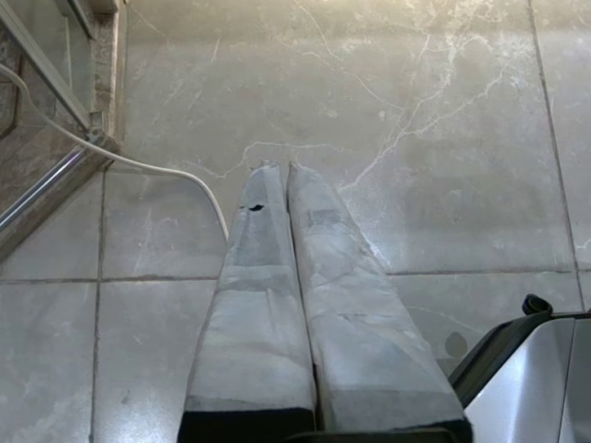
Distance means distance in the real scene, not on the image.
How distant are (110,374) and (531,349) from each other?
1.432 feet

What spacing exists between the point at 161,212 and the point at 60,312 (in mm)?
169

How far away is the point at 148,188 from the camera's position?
64.8cm

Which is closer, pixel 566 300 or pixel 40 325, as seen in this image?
pixel 40 325

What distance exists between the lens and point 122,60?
0.668 metres

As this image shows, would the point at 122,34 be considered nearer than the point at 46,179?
No

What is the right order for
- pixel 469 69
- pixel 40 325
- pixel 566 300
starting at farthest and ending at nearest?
pixel 469 69, pixel 566 300, pixel 40 325

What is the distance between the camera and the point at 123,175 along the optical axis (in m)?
0.648

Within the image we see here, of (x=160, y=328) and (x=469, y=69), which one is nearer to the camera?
(x=160, y=328)

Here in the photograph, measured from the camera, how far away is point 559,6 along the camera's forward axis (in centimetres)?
76.5

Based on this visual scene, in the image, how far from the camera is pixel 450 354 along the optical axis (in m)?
0.643

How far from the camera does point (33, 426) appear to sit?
1.883ft

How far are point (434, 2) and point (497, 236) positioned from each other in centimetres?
33.5

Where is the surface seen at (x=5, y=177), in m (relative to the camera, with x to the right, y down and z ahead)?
(-0.356, -0.054, 0.606)

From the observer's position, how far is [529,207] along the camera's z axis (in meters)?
0.695

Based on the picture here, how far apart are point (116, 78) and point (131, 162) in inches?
4.51

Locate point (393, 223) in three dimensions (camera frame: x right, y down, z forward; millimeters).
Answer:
(119, 1, 673)

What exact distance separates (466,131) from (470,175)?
60 millimetres

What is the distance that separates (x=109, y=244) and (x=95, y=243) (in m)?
0.017

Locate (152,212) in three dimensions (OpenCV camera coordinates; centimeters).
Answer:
(-18.1, -1.1, 64.2)

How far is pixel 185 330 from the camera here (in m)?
0.615

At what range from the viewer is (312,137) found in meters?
0.687

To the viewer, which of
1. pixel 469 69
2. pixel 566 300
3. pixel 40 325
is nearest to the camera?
pixel 40 325
